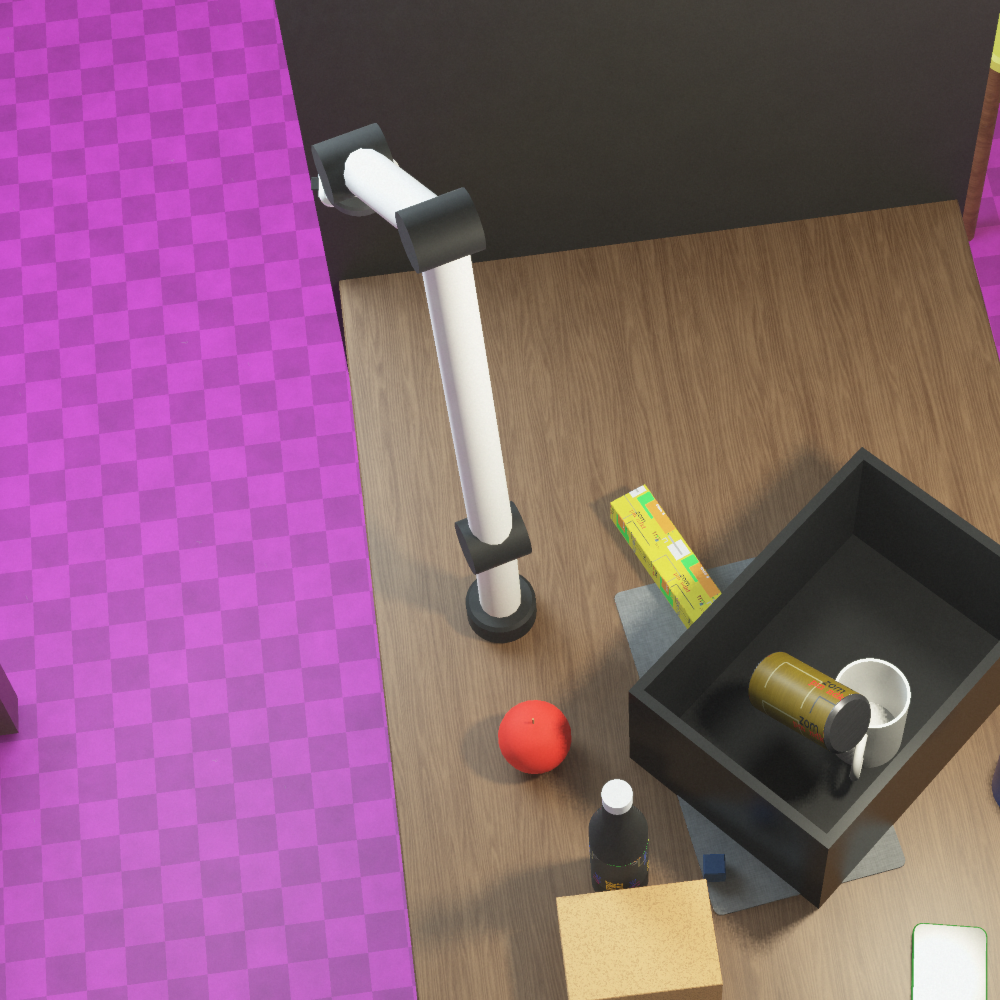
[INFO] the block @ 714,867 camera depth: 2.63 m.
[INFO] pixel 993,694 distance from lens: 2.67 m.
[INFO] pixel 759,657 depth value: 2.77 m.
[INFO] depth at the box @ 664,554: 2.80 m.
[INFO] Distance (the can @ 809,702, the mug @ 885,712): 0.19 m.
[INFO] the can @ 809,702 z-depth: 2.57 m.
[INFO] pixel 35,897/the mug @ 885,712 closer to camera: The mug @ 885,712.
